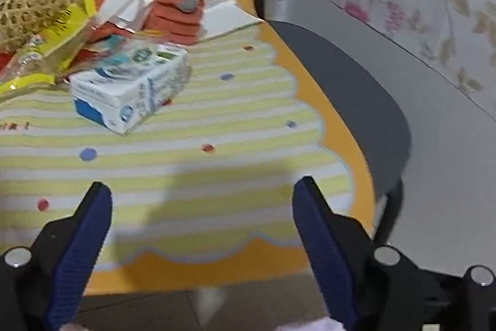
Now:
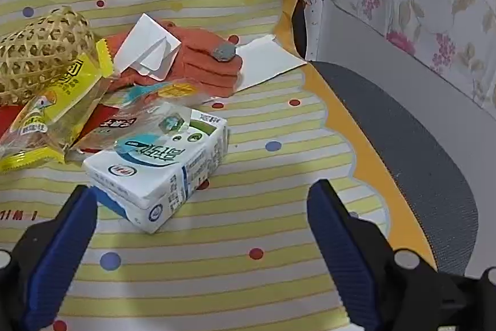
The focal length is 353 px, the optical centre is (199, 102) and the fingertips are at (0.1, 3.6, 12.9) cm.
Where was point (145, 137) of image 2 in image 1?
[120, 62]
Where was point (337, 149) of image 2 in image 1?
[281, 79]
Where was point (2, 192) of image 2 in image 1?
out of view
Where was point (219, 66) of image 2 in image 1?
[183, 17]
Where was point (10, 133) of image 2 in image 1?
[7, 69]
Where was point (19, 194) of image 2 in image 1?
[13, 112]
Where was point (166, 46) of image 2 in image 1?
[140, 2]
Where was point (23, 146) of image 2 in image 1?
[18, 74]
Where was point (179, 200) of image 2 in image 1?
[146, 109]
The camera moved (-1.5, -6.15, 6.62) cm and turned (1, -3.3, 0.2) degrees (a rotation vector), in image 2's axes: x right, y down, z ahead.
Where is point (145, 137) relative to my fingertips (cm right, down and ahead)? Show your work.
Same point in image 1: (120, 62)
Lens distortion: small
Corrected for the turn = (120, 62) rotated by (-1, 3.3, -0.2) degrees = (141, 69)
Shift in y = 69 − 137 = -68 px
Pixels from centre = 69 − 102 = -33 px
Depth = (focal length × move down − pixels from centre × move ahead) / shift = (353 × (-6.15) − (-33) × 6.62) / (-68) = (-2170.95 − (-218.46)) / (-68) = -1952.49 / (-68) = 28.7 cm
Right of the camera = (x − centre x) × depth / focal length = (145 − 199) × 28.7 / 353 = -4.4 cm
Down from the camera = (y − centre y) × depth / focal length = (137 − 102) × 28.7 / 353 = 2.8 cm
Offset = (right, down, depth) − fingertips = (-4.4, 2.8, 28.7) − (0.1, 3.6, 12.9) = (-4.5, -0.8, 15.8) cm
Is that point where the fingertips would close? no
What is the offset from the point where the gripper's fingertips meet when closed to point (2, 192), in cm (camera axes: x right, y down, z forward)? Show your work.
Same point in image 1: out of view, so can't triangulate
Depth ≈ 26.5 cm
Right of the camera ≈ -17.1 cm
Down from the camera ≈ 7.9 cm
Offset = (right, down, depth) − fingertips = (-17.1, 7.9, 26.5) − (0.1, 3.6, 12.9) = (-17.2, 4.3, 13.6) cm
Is that point where the fingertips would close? no
